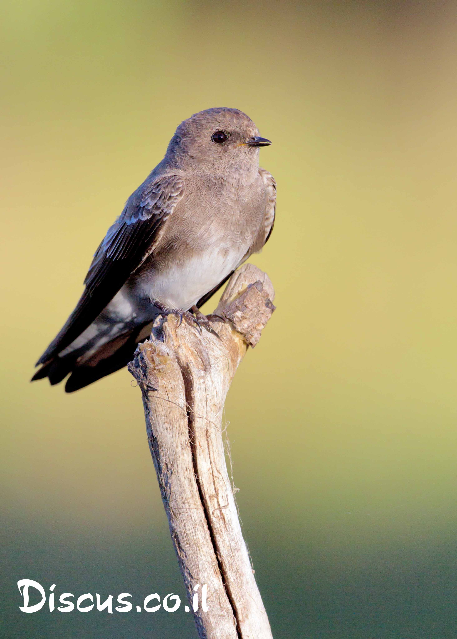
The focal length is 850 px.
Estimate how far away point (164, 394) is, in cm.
23.4
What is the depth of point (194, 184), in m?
0.298
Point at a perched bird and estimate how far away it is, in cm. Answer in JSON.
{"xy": [168, 246], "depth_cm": 29.6}
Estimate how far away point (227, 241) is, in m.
0.299
